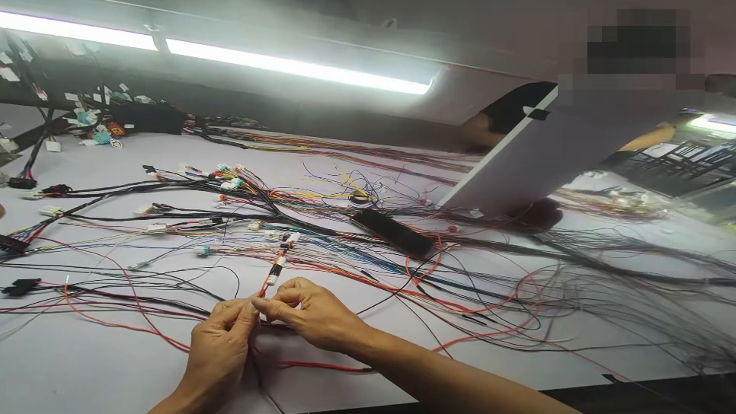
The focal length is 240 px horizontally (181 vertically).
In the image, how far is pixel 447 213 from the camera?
2.149 feet

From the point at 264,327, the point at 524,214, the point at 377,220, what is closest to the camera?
the point at 264,327

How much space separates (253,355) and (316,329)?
0.390 feet

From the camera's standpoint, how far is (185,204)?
1.286 feet

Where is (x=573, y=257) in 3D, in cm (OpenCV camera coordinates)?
(45.4, 16.4, 67.3)

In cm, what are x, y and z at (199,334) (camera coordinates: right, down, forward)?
(-16.4, 16.9, 18.8)

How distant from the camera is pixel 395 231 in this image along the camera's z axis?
0.662 metres

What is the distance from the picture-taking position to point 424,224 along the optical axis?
1.916 feet

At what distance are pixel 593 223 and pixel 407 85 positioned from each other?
2.702 ft

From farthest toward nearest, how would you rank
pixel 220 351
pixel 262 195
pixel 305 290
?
pixel 262 195 → pixel 305 290 → pixel 220 351

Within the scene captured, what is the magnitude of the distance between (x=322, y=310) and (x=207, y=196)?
381mm

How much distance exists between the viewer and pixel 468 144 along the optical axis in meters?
1.419

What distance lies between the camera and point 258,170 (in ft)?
1.899

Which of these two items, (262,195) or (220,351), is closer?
(220,351)

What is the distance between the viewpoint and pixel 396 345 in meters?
0.207

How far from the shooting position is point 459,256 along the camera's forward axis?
0.529m

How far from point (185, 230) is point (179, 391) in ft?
0.973

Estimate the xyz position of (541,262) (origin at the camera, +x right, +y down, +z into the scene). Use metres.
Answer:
(0.355, 0.165, 0.606)

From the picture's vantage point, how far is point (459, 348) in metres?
0.346

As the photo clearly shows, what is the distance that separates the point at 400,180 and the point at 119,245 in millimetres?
683

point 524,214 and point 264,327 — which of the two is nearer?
point 264,327

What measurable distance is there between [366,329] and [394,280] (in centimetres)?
20.1
